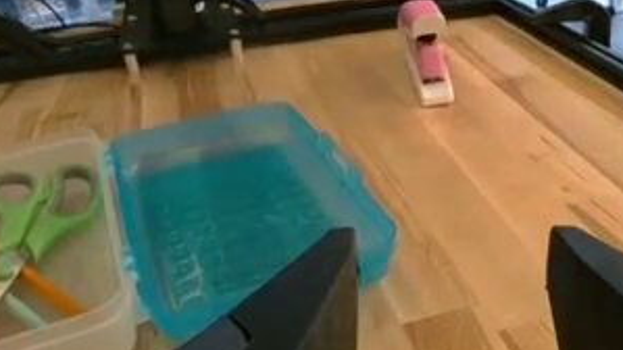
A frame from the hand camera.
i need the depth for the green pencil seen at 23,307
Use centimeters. ~38.1 centimeters
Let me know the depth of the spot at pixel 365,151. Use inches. ~20.3 inches
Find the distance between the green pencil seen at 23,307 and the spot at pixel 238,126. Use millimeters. ~212 millimeters
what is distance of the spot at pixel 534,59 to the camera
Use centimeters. ~64.7 centimeters
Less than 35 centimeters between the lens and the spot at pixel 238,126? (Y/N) N
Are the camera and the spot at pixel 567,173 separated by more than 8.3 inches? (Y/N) Y
